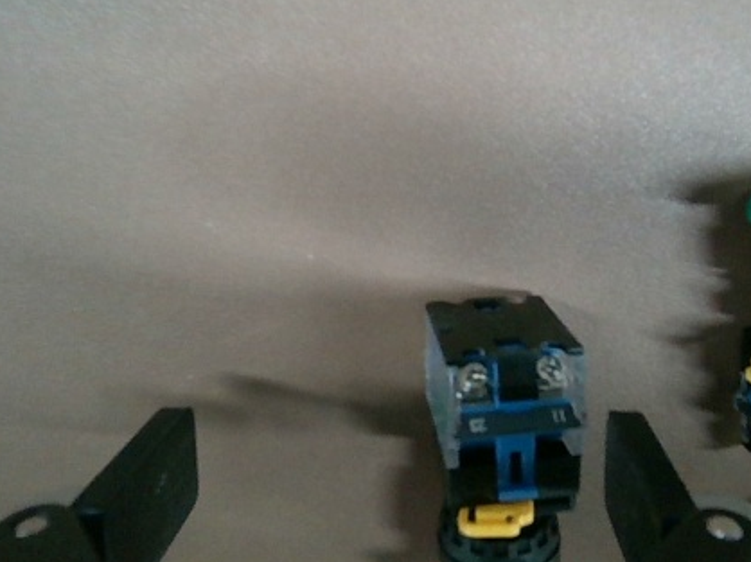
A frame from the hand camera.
So how far away from us is the point located at [507, 446] in this picture? I need it in meters.
=> 0.144 m.
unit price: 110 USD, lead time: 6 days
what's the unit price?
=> 110 USD
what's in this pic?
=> A black and blue electrical component with screw terminals and a yellow tab sits between two dark gripper fingers on a plain greyish-brown surface.
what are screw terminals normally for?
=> They clamp electrical wires in place to make a connection.
Which way should you move, and how far in each direction, so you point directly at the point located at [507, 446]? I need it in meters.
=> Right: 0.023 m and up: 0.011 m.
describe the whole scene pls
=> Two black gripper fingers come in from the bottom corners, with a small black and blue part with a yellow tab between them. The surface is plain greyish-brown with soft shadows falling across it. Part of another dark object is cut off at the right edge.
